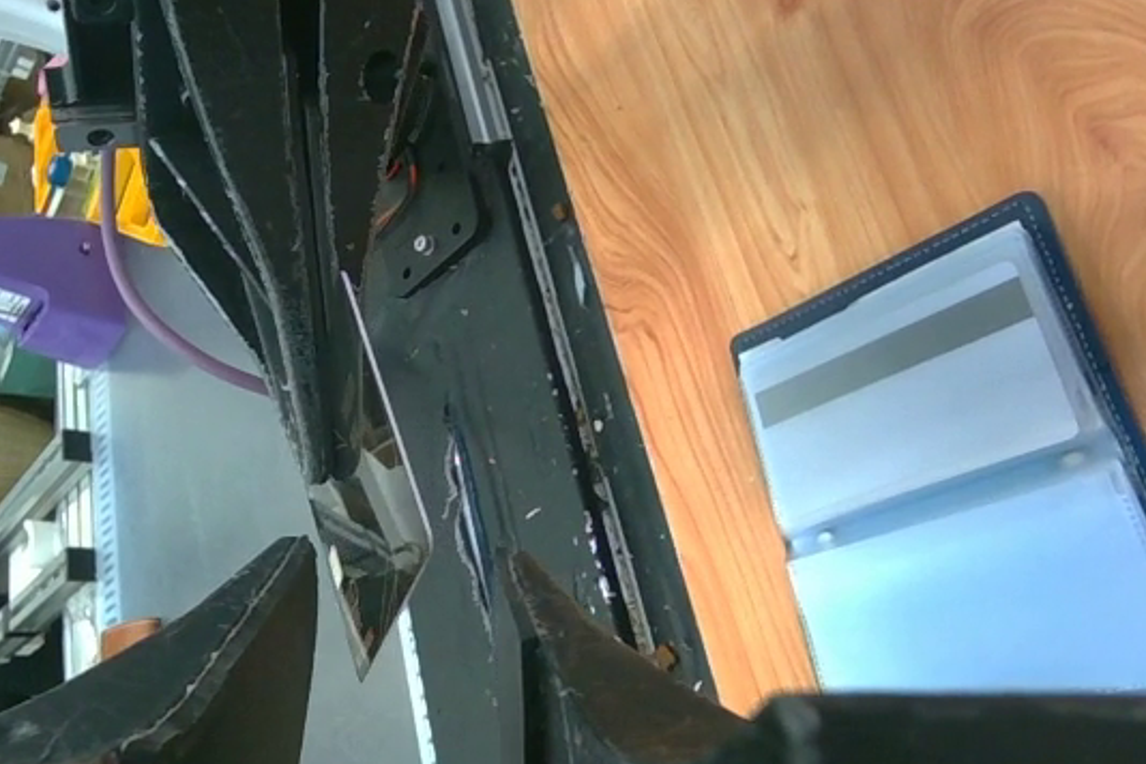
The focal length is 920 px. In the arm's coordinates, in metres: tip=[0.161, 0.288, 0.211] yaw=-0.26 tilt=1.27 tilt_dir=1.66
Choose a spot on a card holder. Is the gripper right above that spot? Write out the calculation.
Card holder: pixel (992, 563)
Spot straight below the gripper: (889, 610)
Offset right in the image ≈ 0.030 m
Offset up in the image ≈ 0.011 m
Image right, in the arm's axes = (cos(yaw), sin(yaw)) = (cos(-0.26), sin(-0.26)) = (0.966, -0.257)
Image up, in the arm's axes = (-sin(yaw), cos(yaw)) = (0.257, 0.966)
Move = offset right × image right + offset up × image up = 0.030 × (0.966, -0.257) + 0.011 × (0.257, 0.966) = (0.032, 0.003) m
Target = tip + move = (0.161, 0.288) + (0.032, 0.003) = (0.193, 0.291) m
Length of the move = √(0.032² + 0.003²) = 0.032 m
Lined up (within 0.02 m)? 0.032 ≥ 0.02, so no
